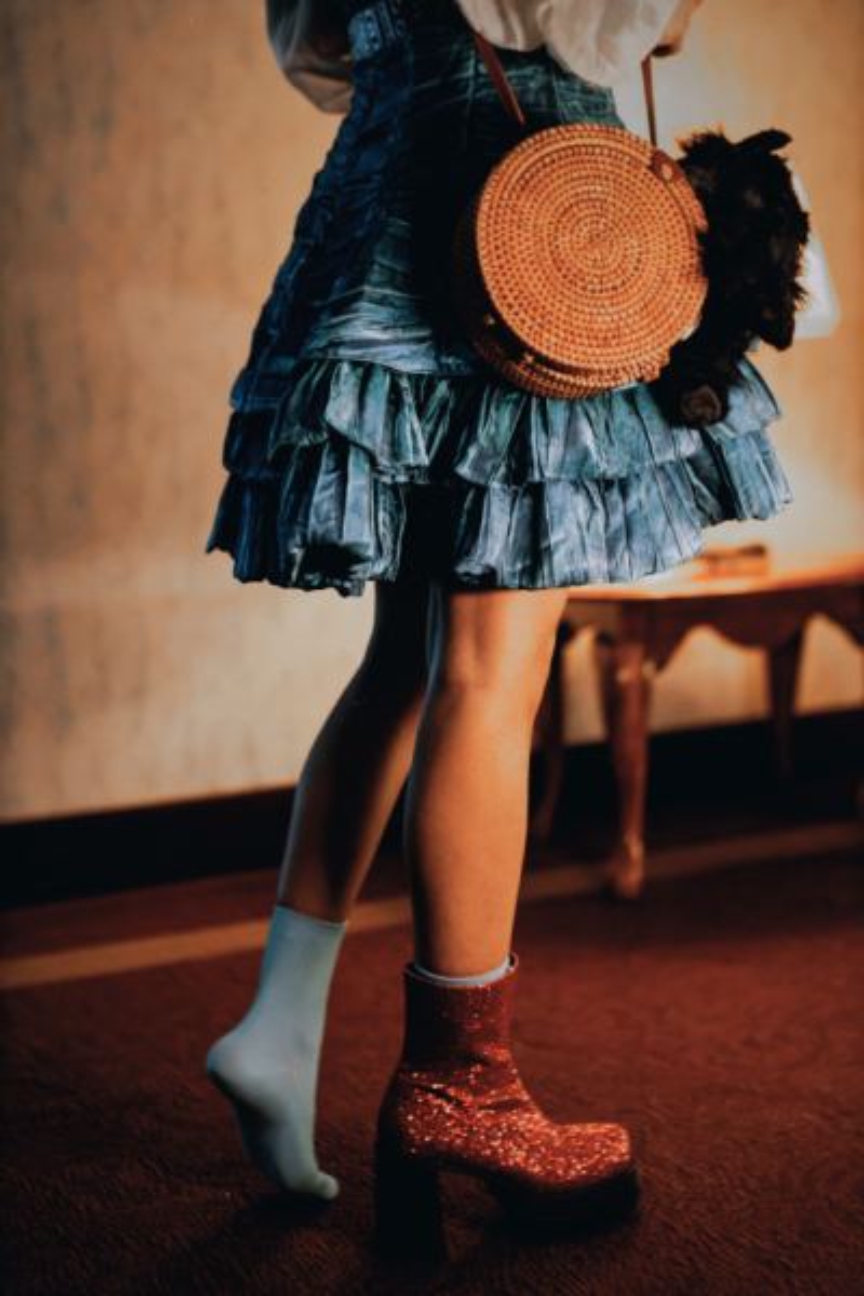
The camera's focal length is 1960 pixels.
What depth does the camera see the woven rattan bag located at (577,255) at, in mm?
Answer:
1511
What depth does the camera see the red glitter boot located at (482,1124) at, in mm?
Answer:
1610
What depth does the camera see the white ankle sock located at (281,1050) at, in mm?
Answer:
1660
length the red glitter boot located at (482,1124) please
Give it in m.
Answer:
0.265
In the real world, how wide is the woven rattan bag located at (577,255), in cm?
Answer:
20.6
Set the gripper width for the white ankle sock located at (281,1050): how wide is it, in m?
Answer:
0.090
